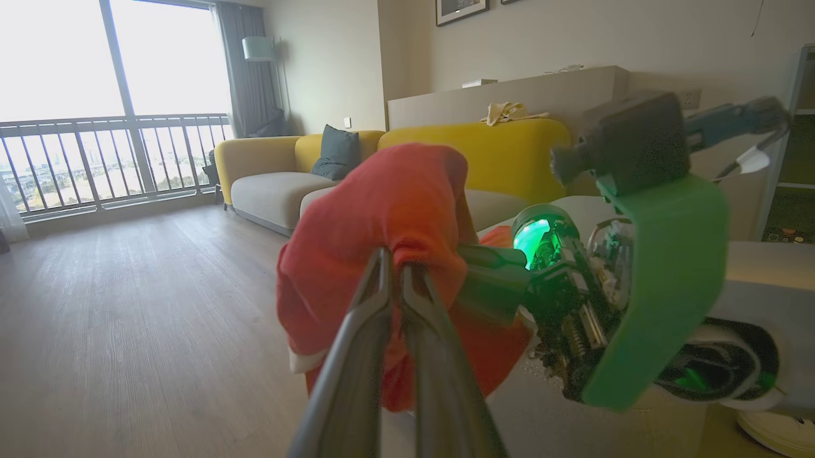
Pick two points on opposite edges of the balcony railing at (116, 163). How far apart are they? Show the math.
Physical size ≈ 72.0 cm
Opposite edges: (114, 117), (119, 201)
Size in pixels = √((119 - 114)² + (201 - 117)²) = 84 px
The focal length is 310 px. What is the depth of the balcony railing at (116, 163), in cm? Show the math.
Distance from the camera = focal length · physical size / size in pixels = 310 · 72.0 / 84 = 265.7 cm
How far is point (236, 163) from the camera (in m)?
2.45
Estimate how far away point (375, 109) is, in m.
2.26
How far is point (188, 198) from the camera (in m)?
2.93
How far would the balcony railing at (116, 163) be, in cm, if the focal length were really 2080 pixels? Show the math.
Distance from the camera = focal length · physical size / size in pixels = 2080 · 72.0 / 84 = 1782.9 cm
